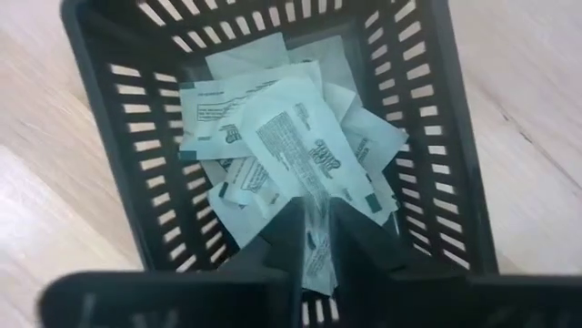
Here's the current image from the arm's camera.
Prompt: quick check: the black slotted bin located at (110, 147) or the single sachet located at (316, 214) closer to cam? Tell me briefly.
Response: Should be the black slotted bin.

Prompt: In this picture, how far from the camera is pixel (204, 224)? (Unit: metres) Tell me briefly.
Response: Roughly 0.134m from the viewpoint.

Prompt: If you measured straight from the black slotted bin located at (110, 147) to pixel (422, 175) with a ruler, what would you get? (Unit: metres) Tell me briefly.
Response: Somewhere around 0.113m.

